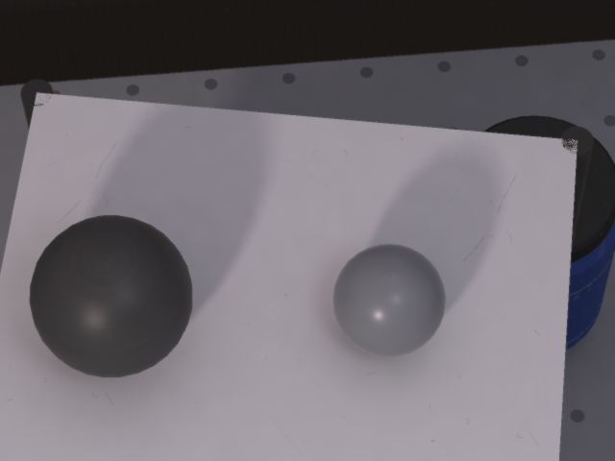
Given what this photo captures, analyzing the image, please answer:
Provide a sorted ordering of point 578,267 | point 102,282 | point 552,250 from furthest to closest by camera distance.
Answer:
point 578,267 > point 552,250 > point 102,282

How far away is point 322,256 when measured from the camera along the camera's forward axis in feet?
2.596

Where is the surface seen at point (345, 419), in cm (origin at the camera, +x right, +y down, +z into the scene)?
(1.3, 6.7, 76.0)

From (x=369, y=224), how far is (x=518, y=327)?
6.8cm

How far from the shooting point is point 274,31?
1417 mm

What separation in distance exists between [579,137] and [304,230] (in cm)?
11.1

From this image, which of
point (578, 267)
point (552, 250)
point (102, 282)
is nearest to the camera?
point (102, 282)

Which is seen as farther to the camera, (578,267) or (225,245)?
(578,267)

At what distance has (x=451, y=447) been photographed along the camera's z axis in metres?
0.754

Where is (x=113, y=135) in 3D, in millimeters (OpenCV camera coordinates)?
(-73, -36, 817)

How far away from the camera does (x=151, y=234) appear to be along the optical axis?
2.431ft

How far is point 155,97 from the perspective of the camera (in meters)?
1.235

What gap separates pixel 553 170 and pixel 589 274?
27.8 cm

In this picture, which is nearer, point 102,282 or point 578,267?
point 102,282

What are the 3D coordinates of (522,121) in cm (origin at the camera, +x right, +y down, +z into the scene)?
(10.8, -5.5, 108.8)

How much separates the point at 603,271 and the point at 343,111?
0.677 ft

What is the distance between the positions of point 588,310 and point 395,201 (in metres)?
0.344

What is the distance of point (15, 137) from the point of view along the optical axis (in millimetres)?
1223

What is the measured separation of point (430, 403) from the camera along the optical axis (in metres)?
0.762

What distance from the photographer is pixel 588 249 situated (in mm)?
1061

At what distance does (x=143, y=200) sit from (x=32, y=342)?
0.229ft

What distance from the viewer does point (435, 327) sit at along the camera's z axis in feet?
2.468
